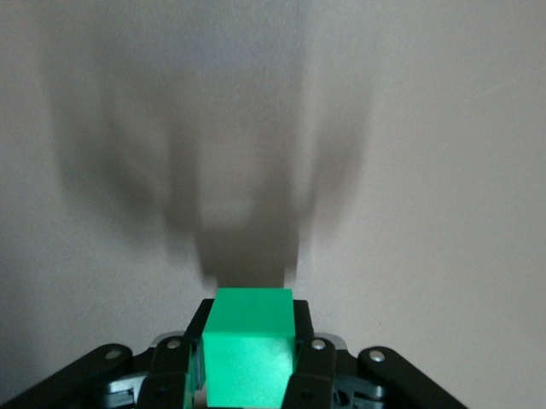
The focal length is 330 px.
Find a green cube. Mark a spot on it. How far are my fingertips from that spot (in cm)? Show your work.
Where the fingertips would meet: pixel (254, 333), depth ≈ 16.4 cm
Green cube: pixel (249, 334), depth ≈ 12.2 cm
Forward = object depth − fingertip depth = 12.2 − 16.4 = -4.2 cm
Right of the fingertips ≈ 0.1 cm
Down from the fingertips ≈ -1.5 cm
Straight-line distance = √(forward² + right² + down²) = √((-4.2)² + 0.1² + (-1.5)²) = 4.5 cm
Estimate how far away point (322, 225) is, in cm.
16.6
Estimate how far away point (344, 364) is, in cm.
11.3
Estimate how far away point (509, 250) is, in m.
0.18
